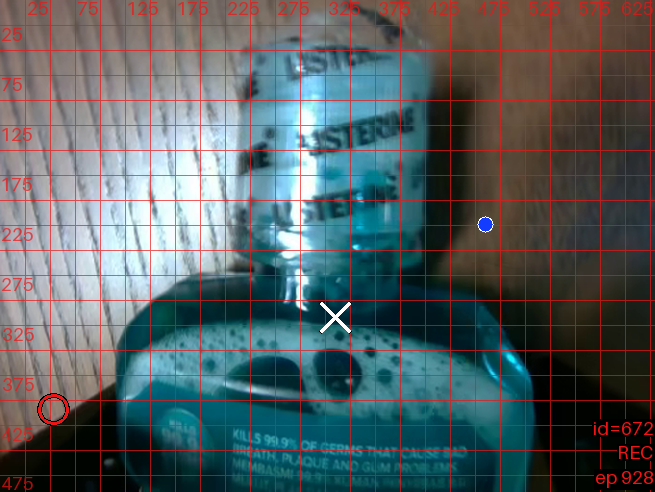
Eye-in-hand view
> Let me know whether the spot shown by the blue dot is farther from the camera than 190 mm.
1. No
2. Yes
1
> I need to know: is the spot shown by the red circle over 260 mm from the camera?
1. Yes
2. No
2
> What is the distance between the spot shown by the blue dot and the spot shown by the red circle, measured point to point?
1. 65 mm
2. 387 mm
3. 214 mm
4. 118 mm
4
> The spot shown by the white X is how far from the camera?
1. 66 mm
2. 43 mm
1
